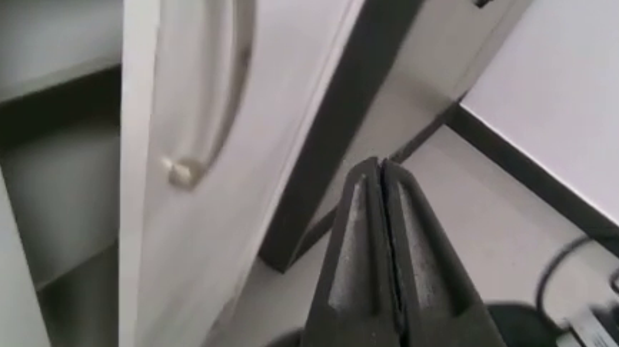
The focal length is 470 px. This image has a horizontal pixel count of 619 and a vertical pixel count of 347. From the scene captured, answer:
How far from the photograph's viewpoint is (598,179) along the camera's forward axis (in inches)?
41.61

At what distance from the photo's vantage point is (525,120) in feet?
3.613

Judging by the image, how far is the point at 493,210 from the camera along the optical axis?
43.93 inches

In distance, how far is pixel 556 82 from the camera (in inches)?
39.93

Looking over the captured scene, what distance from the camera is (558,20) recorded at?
952 millimetres

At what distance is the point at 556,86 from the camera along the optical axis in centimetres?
101.7

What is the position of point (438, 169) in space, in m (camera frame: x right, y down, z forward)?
(0.315, -0.010, 1.128)

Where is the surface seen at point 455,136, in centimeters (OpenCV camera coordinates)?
(38.7, -9.9, 122.3)

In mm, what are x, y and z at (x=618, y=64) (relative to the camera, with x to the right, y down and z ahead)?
(637, -225, 924)

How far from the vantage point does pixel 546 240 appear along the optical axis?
1.125 metres

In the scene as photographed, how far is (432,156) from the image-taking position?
114.2 cm

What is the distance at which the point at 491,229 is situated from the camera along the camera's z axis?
1.077m
